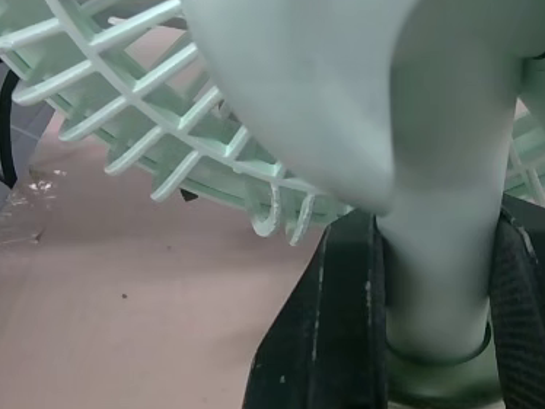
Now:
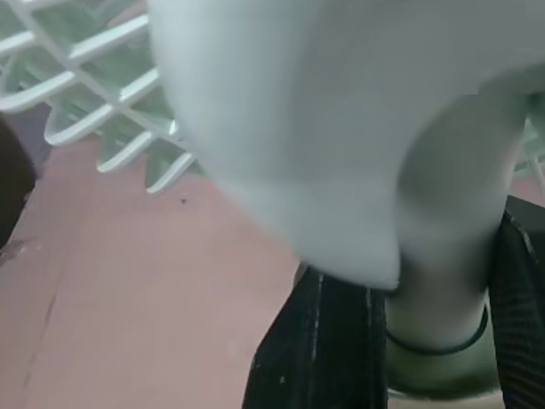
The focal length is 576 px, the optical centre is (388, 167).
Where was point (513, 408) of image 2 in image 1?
on the gripper
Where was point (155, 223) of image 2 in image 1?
[87, 322]
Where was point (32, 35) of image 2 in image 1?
moved
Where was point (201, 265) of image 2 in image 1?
[136, 370]
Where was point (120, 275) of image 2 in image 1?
[42, 386]
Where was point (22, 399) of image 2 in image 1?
out of view
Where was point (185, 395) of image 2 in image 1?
out of view
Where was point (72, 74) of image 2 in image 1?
on the gripper
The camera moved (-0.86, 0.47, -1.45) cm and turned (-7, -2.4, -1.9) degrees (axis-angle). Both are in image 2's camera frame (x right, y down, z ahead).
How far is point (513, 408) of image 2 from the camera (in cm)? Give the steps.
In image 1: it moves with the camera, so can't triangulate
Estimated depth ≈ 7.4 cm
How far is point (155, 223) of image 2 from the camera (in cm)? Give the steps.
In image 1: (87, 322)
Lens distortion: small
With the camera's turn undone = (87, 322) rotated by (7, 2.4, 1.9) degrees = (120, 237)
Shift in x = 120 - 155 = -35 px
Pixels from centre = 120 - 388 = -268 px
Depth = (focal length × move right - pixels from centre × move ahead) / shift = (576 × (-0.86) - (-268) × (-1.45)) / (-35) = (-495.36 - 388.6) / (-35) = -883.96 / (-35) = 25.3 cm
